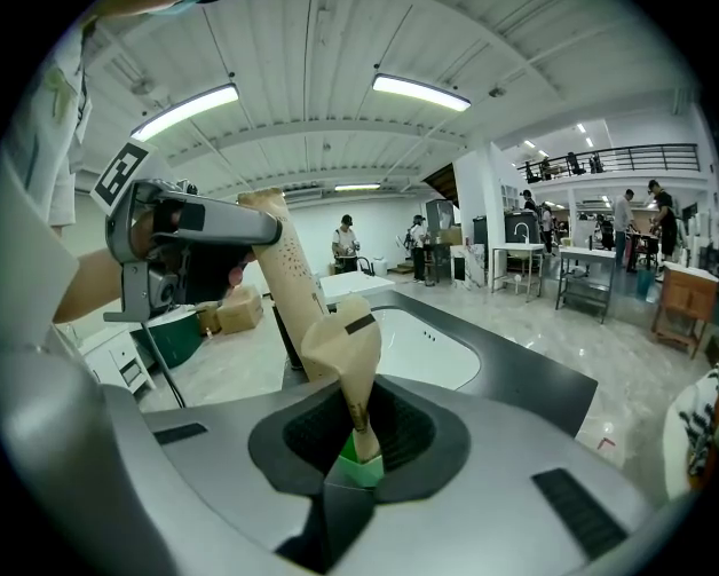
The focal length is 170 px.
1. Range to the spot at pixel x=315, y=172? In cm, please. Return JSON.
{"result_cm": 355.0}
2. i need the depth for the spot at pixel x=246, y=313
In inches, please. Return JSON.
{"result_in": 104.0}
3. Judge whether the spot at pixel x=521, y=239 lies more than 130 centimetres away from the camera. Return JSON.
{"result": true}
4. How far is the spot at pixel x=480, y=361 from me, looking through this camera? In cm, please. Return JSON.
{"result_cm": 30.2}
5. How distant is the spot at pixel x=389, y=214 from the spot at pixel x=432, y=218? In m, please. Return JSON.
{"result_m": 1.258}
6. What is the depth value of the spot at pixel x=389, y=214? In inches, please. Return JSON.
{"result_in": 196.2}
